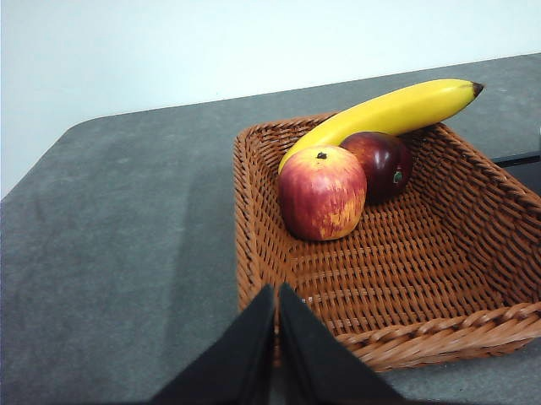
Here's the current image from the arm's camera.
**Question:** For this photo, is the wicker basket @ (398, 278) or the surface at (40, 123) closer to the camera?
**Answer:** the wicker basket @ (398, 278)

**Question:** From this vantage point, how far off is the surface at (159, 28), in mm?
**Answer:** approximately 609 mm

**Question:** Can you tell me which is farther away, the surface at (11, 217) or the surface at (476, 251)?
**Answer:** the surface at (11, 217)

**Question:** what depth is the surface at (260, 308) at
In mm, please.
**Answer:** approximately 103 mm

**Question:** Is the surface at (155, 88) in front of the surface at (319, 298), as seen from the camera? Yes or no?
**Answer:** no

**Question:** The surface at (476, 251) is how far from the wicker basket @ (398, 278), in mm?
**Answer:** approximately 60 mm

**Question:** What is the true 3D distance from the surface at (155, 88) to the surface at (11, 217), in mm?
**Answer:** approximately 329 mm

